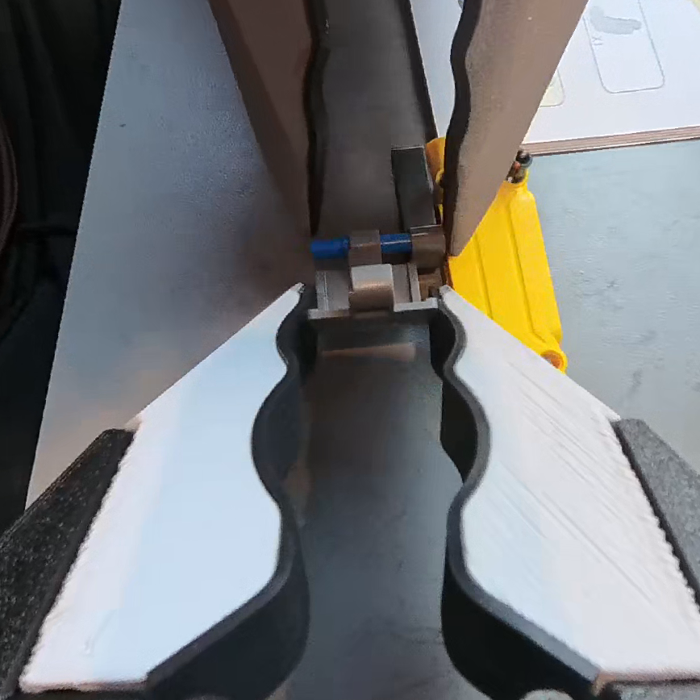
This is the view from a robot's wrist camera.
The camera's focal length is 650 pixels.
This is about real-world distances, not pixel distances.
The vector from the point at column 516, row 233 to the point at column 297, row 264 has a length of 0.056 m.
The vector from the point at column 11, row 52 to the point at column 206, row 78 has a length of 0.182 m.
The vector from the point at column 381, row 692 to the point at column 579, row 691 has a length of 0.089 m.
